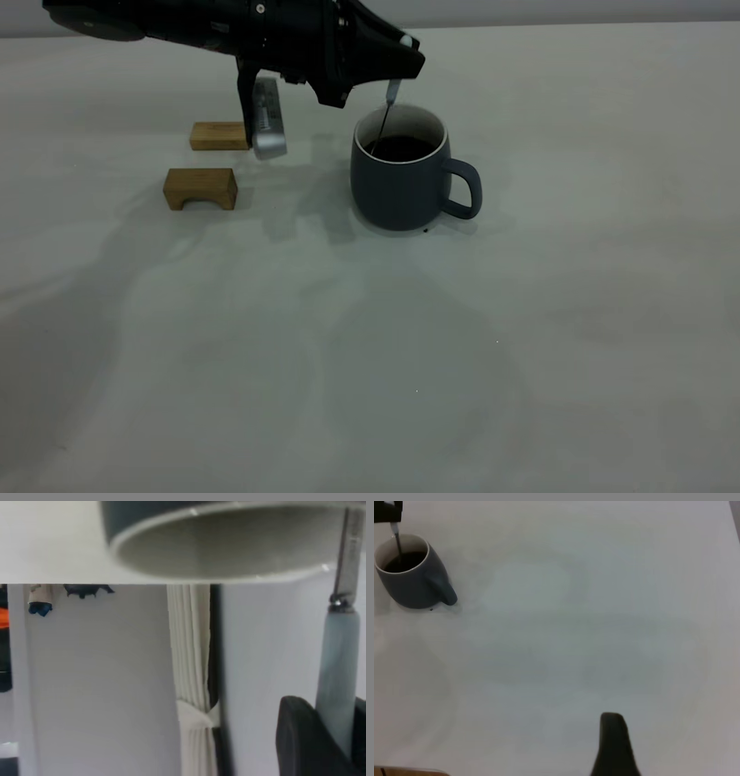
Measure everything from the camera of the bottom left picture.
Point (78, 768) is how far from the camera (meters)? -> The depth at point (78, 768) is 1.60 meters.
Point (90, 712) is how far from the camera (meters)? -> The depth at point (90, 712) is 1.60 meters.
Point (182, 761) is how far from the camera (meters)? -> The depth at point (182, 761) is 1.53 meters.
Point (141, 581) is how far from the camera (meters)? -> The depth at point (141, 581) is 0.64 meters.
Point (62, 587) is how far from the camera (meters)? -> The depth at point (62, 587) is 1.56 meters.
